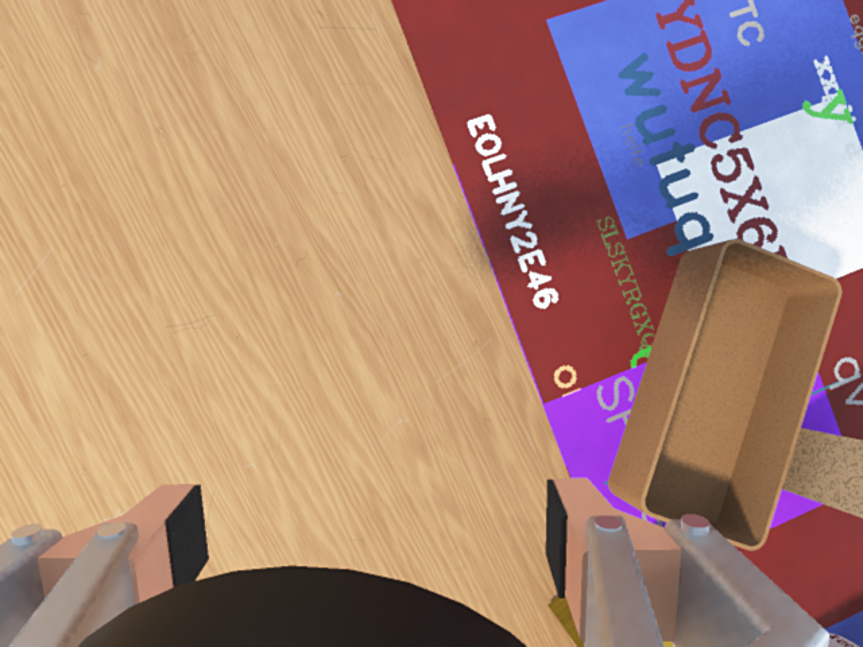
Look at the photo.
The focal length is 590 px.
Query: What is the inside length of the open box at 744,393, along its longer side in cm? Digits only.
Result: 12.4
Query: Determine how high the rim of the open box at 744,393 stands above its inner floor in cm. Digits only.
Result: 3.2
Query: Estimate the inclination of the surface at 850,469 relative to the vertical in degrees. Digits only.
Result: 0
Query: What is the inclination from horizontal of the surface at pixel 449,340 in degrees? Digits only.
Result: 0
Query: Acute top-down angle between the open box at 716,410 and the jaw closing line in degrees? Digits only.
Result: 69
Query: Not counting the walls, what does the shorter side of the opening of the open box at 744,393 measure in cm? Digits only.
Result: 5.7
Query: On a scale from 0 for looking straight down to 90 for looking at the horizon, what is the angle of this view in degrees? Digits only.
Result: 7
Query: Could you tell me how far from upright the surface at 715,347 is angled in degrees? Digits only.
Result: 90
